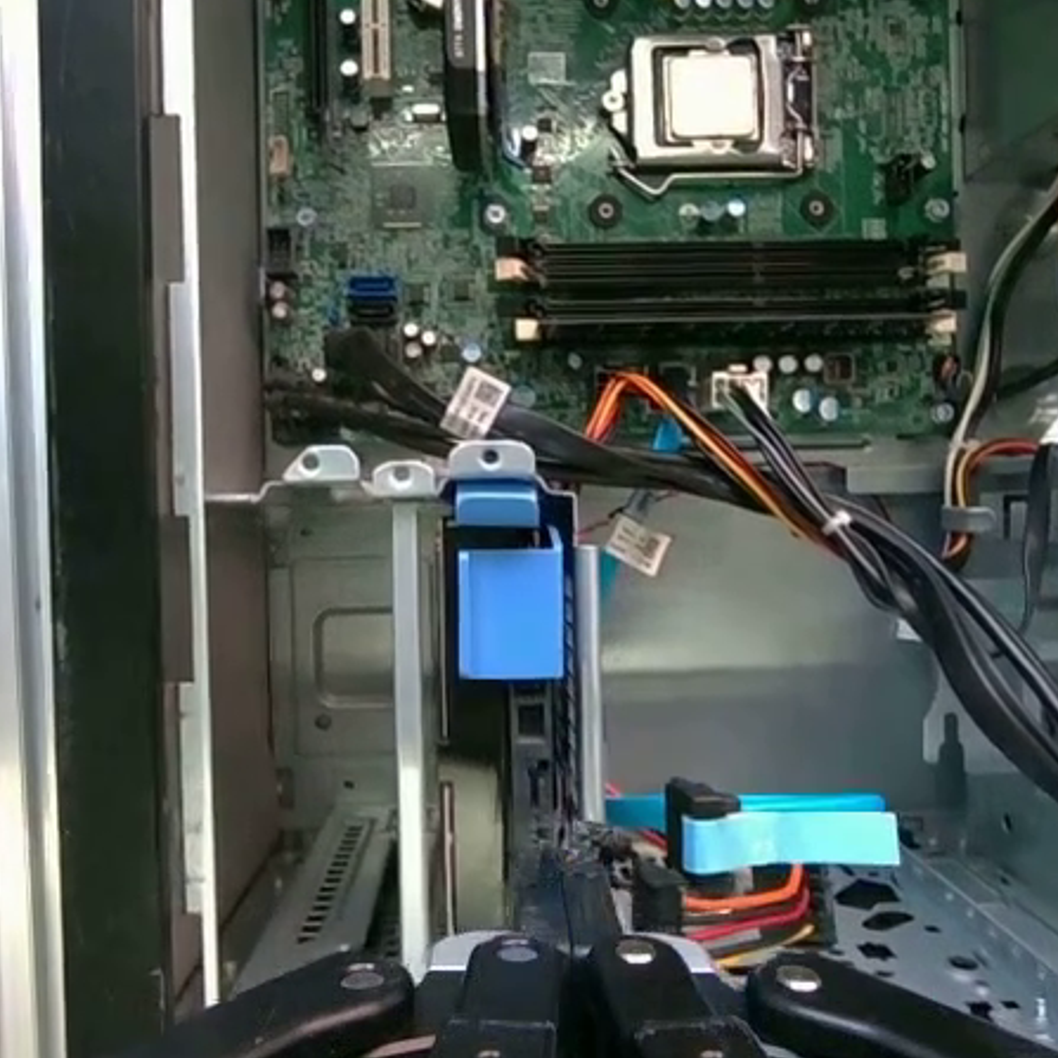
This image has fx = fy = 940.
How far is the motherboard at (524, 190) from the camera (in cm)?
33.5
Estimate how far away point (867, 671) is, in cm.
35.2
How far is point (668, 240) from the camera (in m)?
0.331
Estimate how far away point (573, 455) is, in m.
0.264
